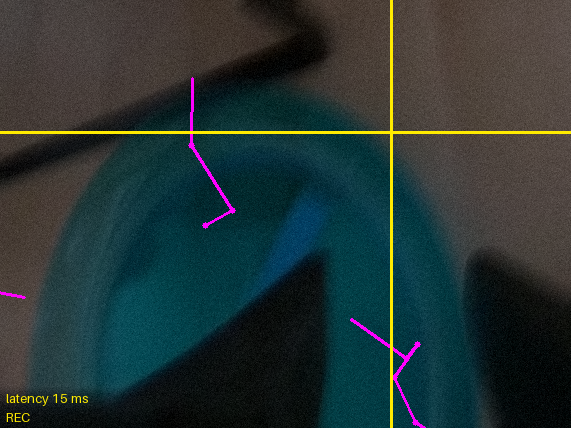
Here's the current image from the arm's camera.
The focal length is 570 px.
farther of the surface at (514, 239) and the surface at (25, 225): surface at (25, 225)
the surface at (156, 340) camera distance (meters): 0.193
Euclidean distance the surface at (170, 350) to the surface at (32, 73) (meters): 0.154
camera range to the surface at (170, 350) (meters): 0.189
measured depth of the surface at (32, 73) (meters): 0.268
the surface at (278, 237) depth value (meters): 0.169
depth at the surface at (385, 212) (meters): 0.146
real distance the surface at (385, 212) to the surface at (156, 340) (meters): 0.092
